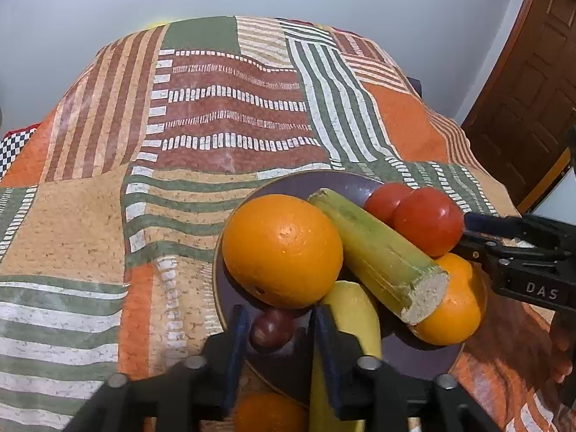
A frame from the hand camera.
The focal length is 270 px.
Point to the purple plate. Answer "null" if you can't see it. (304,178)
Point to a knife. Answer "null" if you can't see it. null
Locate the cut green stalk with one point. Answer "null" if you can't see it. (378,251)
